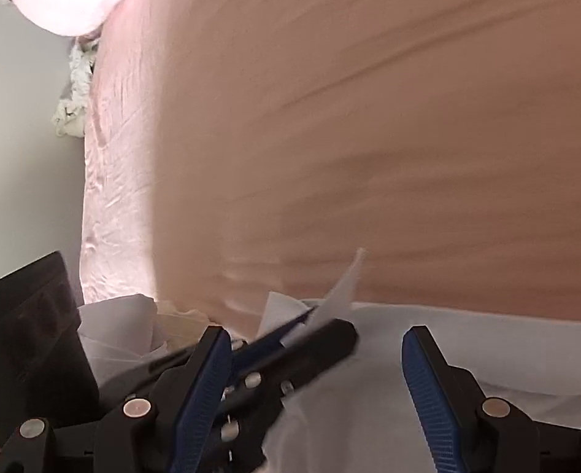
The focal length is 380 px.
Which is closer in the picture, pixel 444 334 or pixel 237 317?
pixel 444 334

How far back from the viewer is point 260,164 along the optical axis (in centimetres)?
26.0

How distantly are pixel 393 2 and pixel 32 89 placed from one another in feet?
7.726

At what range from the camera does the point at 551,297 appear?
0.116m

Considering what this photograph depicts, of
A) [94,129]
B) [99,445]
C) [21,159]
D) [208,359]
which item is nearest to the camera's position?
[99,445]

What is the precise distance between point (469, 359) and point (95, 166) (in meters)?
0.854

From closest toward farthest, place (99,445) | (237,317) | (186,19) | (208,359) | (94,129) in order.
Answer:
(99,445) → (208,359) → (237,317) → (186,19) → (94,129)

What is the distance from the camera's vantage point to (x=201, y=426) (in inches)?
3.44

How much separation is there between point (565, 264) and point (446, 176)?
63mm

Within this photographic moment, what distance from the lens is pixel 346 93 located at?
0.651 ft

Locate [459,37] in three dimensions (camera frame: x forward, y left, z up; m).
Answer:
(0.143, -0.075, 0.090)

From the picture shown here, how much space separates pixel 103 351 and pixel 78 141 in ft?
7.181

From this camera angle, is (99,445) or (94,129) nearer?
(99,445)

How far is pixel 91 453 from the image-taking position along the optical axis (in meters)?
0.068

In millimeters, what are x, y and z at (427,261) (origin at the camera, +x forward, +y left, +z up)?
(160, -60, -11)

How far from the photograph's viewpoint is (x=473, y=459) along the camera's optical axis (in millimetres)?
65

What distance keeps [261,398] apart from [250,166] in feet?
0.556

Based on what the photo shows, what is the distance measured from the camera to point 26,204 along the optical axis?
68.67 inches

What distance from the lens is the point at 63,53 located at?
187.8cm

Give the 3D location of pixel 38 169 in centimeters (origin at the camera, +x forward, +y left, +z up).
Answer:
(180.3, 143.1, 37.5)

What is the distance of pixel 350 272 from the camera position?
188mm

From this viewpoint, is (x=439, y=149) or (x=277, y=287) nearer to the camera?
(x=439, y=149)

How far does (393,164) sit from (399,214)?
24mm
